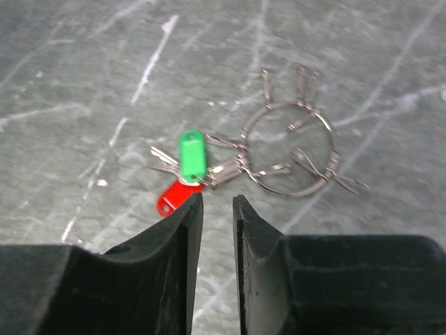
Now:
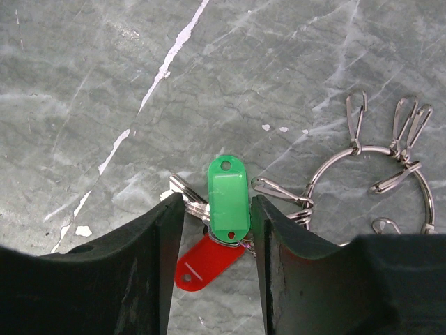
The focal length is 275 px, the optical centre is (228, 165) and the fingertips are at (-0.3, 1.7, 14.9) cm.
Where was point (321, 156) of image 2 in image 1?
[250, 116]
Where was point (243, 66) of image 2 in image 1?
[193, 69]
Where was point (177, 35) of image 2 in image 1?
[151, 58]
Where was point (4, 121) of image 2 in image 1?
[54, 122]
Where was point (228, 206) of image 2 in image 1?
[192, 160]
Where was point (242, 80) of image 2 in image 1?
[193, 77]
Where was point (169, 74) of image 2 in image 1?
[148, 81]
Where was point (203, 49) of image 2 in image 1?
[167, 63]
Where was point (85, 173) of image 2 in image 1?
[101, 147]
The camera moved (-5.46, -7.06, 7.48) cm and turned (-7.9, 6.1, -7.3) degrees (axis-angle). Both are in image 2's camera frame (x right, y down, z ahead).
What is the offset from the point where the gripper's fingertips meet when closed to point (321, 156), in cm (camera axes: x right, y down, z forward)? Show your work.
Match in image 1: (250, 116)
Lens distortion: small
With the camera's turn undone = (250, 116) rotated by (7.9, -6.1, 7.3) degrees = (230, 77)
Disparity in x = 230 - 321 = -91 px
Pixels from centre = 230 - 228 = 2 px
Depth = (focal length * move right - pixels from centre * move ahead) / disparity = (275 * (-5.46) - 2 * 7.48) / (-91) = (-1501.5 - 14.96) / (-91) = -1516.46 / (-91) = 16.7 cm
Right of the camera = (x - centre x) * depth / focal length = (321 - 228) * 16.7 / 275 = 5.6 cm
Down from the camera = (y - centre y) * depth / focal length = (156 - 165) * 16.7 / 275 = -0.5 cm
Offset = (right, down, depth) - fingertips = (5.6, -0.5, 16.7) - (-0.3, 1.7, 14.9) = (5.9, -2.2, 1.8) cm
Between the fingers? no
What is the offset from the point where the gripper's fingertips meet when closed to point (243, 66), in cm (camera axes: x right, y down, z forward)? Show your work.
Match in image 1: (193, 69)
Lens distortion: small
With the camera's turn undone = (193, 69) rotated by (7.9, -6.1, 7.3) degrees = (176, 16)
Disparity in x = 176 - 243 = -67 px
Pixels from centre = 176 - 228 = -52 px
Depth = (focal length * move right - pixels from centre * move ahead) / disparity = (275 * (-5.46) - (-52) * 7.48) / (-67) = (-1501.5 - (-388.96)) / (-67) = -1112.54 / (-67) = 16.6 cm
Right of the camera = (x - centre x) * depth / focal length = (243 - 228) * 16.6 / 275 = 0.9 cm
Down from the camera = (y - centre y) * depth / focal length = (66 - 165) * 16.6 / 275 = -6.0 cm
Offset = (right, down, depth) - fingertips = (0.9, -6.0, 16.6) - (-0.3, 1.7, 14.9) = (1.2, -7.7, 1.7) cm
Between the fingers? no
